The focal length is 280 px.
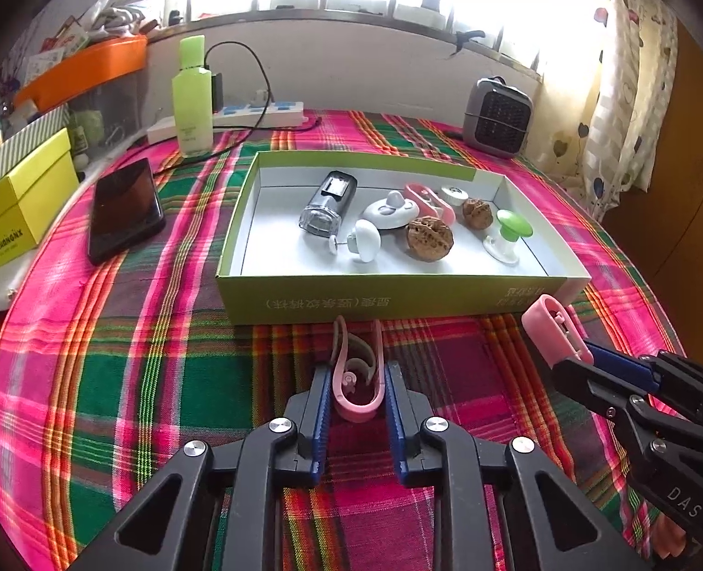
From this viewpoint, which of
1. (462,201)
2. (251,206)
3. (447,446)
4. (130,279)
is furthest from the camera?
(462,201)

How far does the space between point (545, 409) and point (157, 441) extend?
202 mm

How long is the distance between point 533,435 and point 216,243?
22.9 cm

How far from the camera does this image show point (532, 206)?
21.3 cm

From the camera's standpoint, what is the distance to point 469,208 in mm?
216

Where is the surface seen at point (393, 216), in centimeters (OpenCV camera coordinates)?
(2.8, -4.7, 18.5)

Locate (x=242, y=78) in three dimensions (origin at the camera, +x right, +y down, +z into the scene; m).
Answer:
(-0.223, -0.424, 0.435)

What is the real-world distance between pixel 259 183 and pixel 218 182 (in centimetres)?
4.9

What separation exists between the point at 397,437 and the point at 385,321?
0.082m

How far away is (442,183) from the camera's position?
0.249 m

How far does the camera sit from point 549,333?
112mm

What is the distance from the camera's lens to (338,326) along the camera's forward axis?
13.1 centimetres

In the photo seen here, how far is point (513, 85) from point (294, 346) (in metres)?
0.795

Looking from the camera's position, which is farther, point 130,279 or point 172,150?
point 172,150

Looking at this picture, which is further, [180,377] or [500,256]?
[500,256]

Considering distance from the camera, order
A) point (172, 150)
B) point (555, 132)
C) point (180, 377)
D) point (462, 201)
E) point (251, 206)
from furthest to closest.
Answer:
point (555, 132)
point (172, 150)
point (462, 201)
point (251, 206)
point (180, 377)

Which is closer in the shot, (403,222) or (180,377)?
(180,377)

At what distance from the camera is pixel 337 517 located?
0.085m

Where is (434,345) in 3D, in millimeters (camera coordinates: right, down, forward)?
(45, 32, 146)

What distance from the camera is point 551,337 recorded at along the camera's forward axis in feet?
0.365

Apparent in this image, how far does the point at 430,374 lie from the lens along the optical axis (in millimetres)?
134

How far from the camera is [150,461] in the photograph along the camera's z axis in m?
0.085

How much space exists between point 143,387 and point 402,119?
55.2cm
